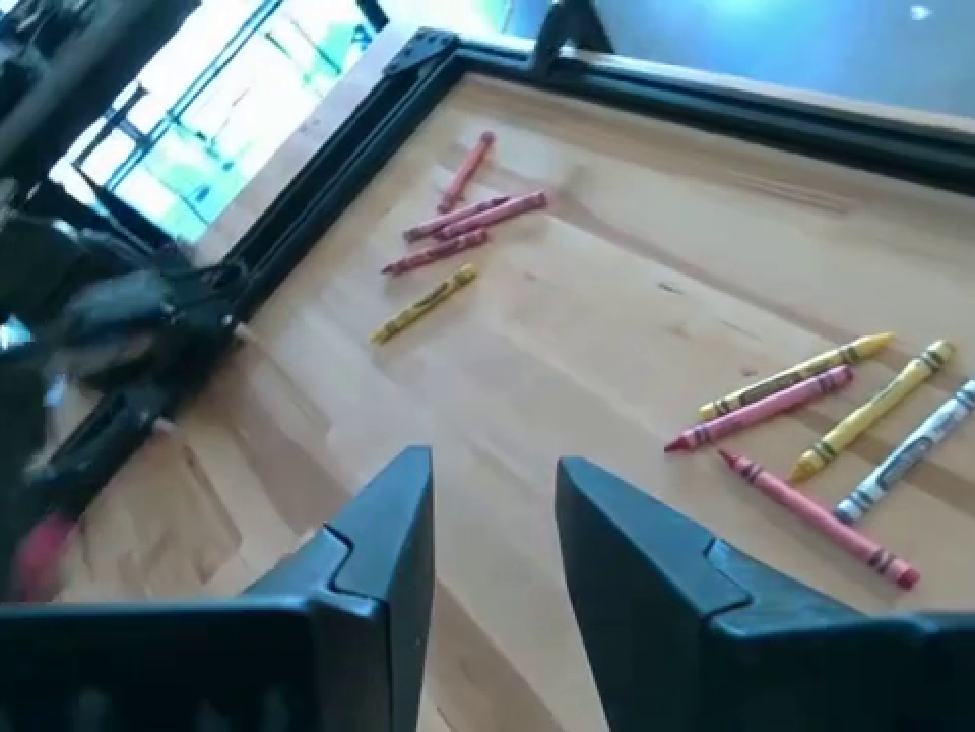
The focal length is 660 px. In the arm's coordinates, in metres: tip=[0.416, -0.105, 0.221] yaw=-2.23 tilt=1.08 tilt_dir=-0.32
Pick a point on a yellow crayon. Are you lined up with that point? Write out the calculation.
Yellow crayon: pixel (927, 364)
Where the gripper would land if it went straight down: (771, 692)
Offset right in the picture ≈ 0.100 m
Offset up in the picture ≈ 0.121 m
Picture right, in the arm's axes = (cos(yaw), sin(yaw)) = (cos(-2.23), sin(-2.23)) = (-0.612, -0.790)
Picture up, in the arm's axes = (-sin(yaw), cos(yaw)) = (0.790, -0.612)
Move = offset right * picture right + offset up * picture up = 0.100 * (-0.612, -0.790) + 0.121 * (0.790, -0.612) = (0.034, -0.153) m
New position = tip + move = (0.416, -0.105) + (0.034, -0.153) = (0.450, -0.258) m
Length of the move = sqrt(0.034^2 + (-0.153)^2) = 0.157 m
Lined up (within 0.02 m)? 0.157 >= 0.02, so no
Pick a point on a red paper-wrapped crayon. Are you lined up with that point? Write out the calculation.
Red paper-wrapped crayon: pixel (439, 253)
Where the gripper would land if it went straight down: (771, 692)
Offset right in the picture ≈ -0.150 m
Offset up in the picture ≈ 0.313 m
Picture right, in the arm's axes = (cos(yaw), sin(yaw)) = (cos(-2.23), sin(-2.23)) = (-0.612, -0.790)
Picture up, in the arm's axes = (-sin(yaw), cos(yaw)) = (0.790, -0.612)
Move = offset right * picture right + offset up * picture up = -0.150 * (-0.612, -0.790) + 0.313 * (0.790, -0.612) = (0.339, -0.073) m
New position = tip + move = (0.416, -0.105) + (0.339, -0.073) = (0.755, -0.178) m
Length of the move = sqrt(0.339^2 + (-0.073)^2) = 0.347 m
Lined up (within 0.02 m)? 0.347 >= 0.02, so no
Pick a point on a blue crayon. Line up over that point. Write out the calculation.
Blue crayon: pixel (935, 428)
Where the gripper would land if it went straight down: (771, 692)
Offset right in the picture ≈ 0.091 m
Offset up in the picture ≈ 0.091 m
Picture right, in the arm's axes = (cos(yaw), sin(yaw)) = (cos(-2.23), sin(-2.23)) = (-0.612, -0.790)
Picture up, in the arm's axes = (-sin(yaw), cos(yaw)) = (0.790, -0.612)
Move = offset right * picture right + offset up * picture up = 0.091 * (-0.612, -0.790) + 0.091 * (0.790, -0.612) = (0.016, -0.128) m
New position = tip + move = (0.416, -0.105) + (0.016, -0.128) = (0.432, -0.233) m
Length of the move = sqrt(0.016^2 + (-0.128)^2) = 0.129 m
Lined up before moving (within 0.02 m)? 0.129 >= 0.02, so no
